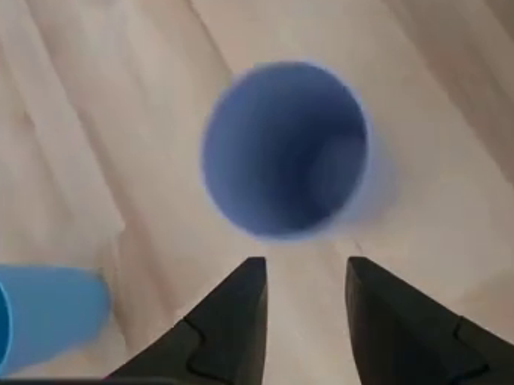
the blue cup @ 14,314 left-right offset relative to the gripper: Left: 16 centimetres
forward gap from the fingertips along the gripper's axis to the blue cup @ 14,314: 16 centimetres
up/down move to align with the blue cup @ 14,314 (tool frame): Down: 12 centimetres
